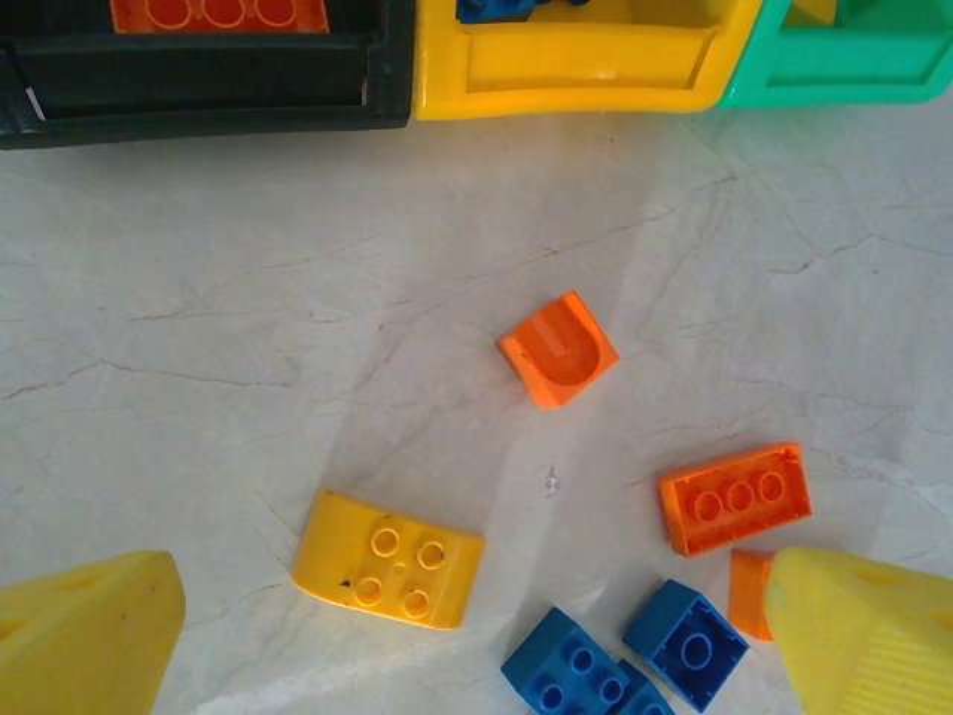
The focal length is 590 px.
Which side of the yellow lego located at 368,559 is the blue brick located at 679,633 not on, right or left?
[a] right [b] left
[b]

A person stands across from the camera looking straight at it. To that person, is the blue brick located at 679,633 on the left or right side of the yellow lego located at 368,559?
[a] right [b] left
[b]

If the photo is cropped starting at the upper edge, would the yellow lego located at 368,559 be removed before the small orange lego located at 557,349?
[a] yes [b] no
[b]

